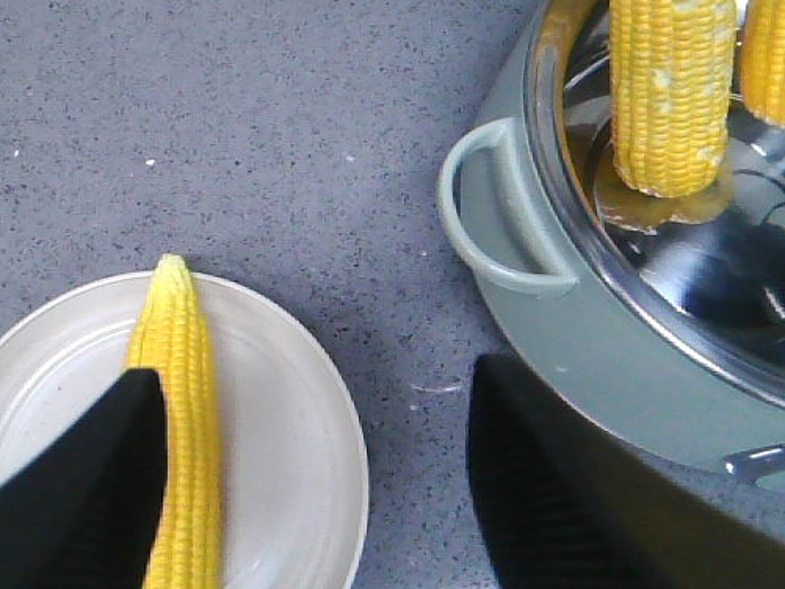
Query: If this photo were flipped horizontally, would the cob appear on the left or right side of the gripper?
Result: left
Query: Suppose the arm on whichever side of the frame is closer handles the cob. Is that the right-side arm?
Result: yes
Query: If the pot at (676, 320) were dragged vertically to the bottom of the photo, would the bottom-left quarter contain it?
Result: no
